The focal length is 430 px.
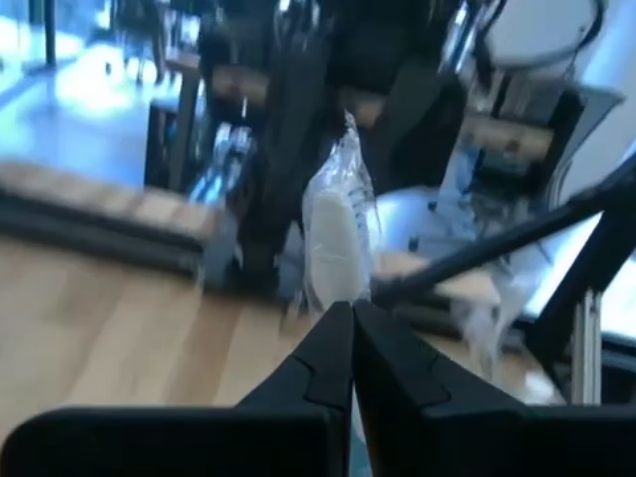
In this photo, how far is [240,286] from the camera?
0.474m

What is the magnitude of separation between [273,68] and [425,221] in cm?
270.4

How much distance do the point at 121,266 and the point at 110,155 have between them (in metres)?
2.481

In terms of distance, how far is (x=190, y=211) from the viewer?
62.1 cm

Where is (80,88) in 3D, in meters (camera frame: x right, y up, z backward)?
(-1.962, 1.240, -3.508)

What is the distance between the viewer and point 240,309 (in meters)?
0.467

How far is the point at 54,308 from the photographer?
400 mm

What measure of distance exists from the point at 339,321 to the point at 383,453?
1.03 inches

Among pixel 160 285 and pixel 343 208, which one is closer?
pixel 343 208

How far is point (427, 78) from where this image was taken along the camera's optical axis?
0.619ft

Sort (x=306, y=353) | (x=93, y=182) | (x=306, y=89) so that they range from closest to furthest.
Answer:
(x=306, y=353) < (x=306, y=89) < (x=93, y=182)

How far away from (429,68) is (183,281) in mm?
375

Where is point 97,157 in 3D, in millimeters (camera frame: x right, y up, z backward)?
(-1337, 493, -2580)

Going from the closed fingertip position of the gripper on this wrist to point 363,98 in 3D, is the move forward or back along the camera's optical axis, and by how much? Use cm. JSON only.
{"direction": "forward", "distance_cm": 10.0}

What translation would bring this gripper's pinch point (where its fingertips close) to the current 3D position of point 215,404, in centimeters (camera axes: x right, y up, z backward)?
(-9.5, -11.8, -24.5)

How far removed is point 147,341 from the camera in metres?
0.394

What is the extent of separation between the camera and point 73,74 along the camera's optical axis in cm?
368.7

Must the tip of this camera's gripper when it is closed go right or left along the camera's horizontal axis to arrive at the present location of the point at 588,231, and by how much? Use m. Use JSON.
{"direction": "right", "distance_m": 0.284}

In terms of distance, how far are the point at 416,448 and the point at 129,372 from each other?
35.6cm

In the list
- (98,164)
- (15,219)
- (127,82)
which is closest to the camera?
(15,219)

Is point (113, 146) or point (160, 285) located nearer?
point (160, 285)

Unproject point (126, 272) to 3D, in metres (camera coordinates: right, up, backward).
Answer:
(-0.211, -0.037, -0.471)

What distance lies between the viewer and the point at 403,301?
52.0cm

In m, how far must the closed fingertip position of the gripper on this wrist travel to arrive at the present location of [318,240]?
0.023

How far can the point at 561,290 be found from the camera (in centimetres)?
48.6

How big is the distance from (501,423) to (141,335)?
41.1cm

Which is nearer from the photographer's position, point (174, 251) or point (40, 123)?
point (174, 251)
